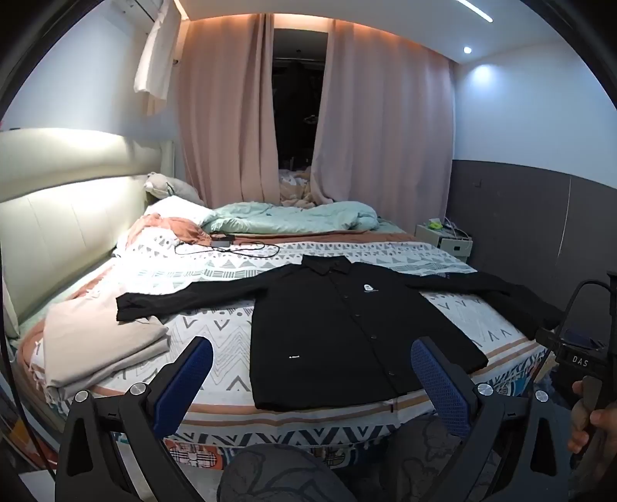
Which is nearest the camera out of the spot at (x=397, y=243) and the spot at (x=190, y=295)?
Looks like the spot at (x=190, y=295).
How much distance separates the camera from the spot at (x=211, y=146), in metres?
1.57 meters or so.
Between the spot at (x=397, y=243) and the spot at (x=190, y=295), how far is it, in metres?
It's about 1.10 meters.
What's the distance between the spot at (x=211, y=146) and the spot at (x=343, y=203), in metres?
They're about 1.12 meters apart.
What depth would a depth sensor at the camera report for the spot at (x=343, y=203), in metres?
Roughly 1.66 meters from the viewpoint.
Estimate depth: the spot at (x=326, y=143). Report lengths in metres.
About 1.61 meters.
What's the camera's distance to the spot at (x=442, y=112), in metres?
The spot at (x=442, y=112) sits about 1.63 meters away.
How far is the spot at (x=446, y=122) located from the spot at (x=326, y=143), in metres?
Approximately 1.27 meters.
